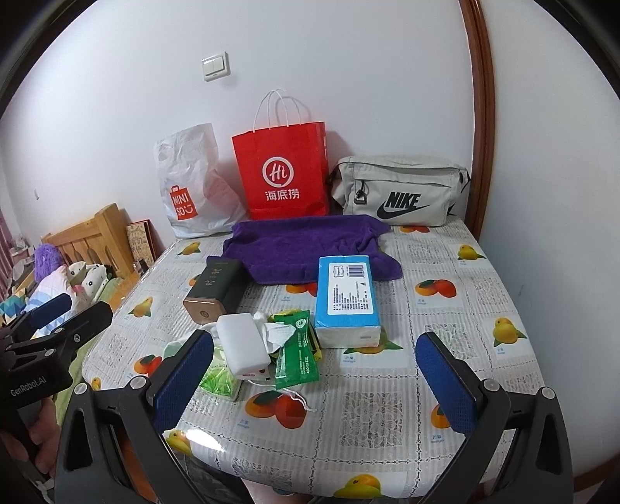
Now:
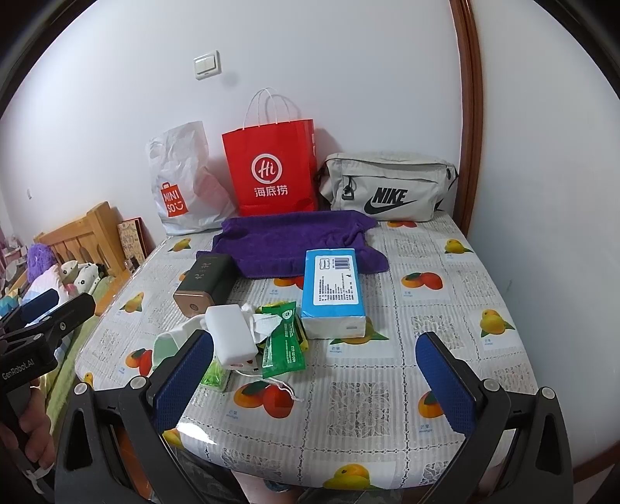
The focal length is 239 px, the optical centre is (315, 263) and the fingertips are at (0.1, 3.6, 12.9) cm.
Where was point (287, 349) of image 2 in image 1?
[301, 360]
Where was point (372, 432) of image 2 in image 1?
[385, 443]
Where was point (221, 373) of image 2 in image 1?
[232, 382]
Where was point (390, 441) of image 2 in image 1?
[402, 451]
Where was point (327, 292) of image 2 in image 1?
[341, 301]
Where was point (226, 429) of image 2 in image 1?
[237, 438]
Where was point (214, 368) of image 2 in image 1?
[225, 377]
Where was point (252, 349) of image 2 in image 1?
[265, 358]
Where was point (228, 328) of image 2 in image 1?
[240, 338]
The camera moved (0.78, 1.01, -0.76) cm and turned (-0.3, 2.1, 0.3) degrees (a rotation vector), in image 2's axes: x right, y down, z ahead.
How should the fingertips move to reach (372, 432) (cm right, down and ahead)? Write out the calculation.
In image 1: (385, 443)
Lens distortion: too large to triangulate
Depth by eye: about 23.0 cm
Right of the camera: about 6.9 cm
Down from the camera: about 20.5 cm
Offset = (right, down, depth) - fingertips = (6.9, 20.5, 23.0) - (0.1, 3.6, 12.9) = (6.8, 16.9, 10.1) cm
Between the fingers? no
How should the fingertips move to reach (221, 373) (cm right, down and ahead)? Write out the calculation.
In image 1: (232, 382)
Lens distortion: too large to triangulate
Depth by eye: about 28.8 cm
Right of the camera: about -13.1 cm
Down from the camera: about 15.2 cm
Offset = (right, down, depth) - fingertips = (-13.1, 15.2, 28.8) - (0.1, 3.6, 12.9) = (-13.2, 11.6, 15.9) cm
Between the fingers? no
